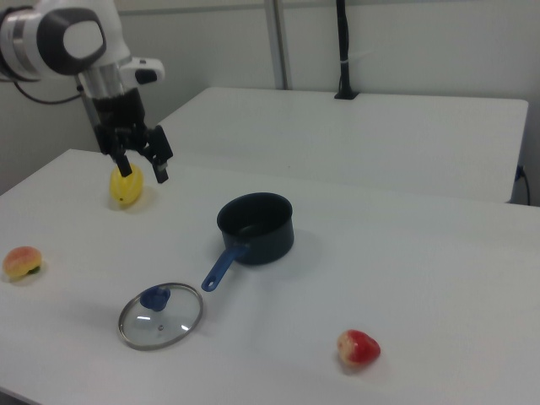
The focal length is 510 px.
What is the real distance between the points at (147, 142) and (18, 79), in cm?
22.0
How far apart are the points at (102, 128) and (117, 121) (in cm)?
8.6
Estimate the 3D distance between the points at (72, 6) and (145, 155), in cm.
25.6
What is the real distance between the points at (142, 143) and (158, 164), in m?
0.044
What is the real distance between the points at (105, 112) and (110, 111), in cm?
1.2
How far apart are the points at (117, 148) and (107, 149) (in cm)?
4.1
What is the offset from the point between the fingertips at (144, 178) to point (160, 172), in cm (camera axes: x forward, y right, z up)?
-4.5, 3.8, 0.8
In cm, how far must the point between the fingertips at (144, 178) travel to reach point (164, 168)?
6.2
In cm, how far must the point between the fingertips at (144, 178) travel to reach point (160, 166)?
6.5
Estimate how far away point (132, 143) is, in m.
0.858
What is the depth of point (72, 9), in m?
0.704
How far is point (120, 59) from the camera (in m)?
0.793
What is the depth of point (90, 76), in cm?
78.5
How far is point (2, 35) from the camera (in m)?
0.694
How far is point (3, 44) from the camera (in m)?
0.694
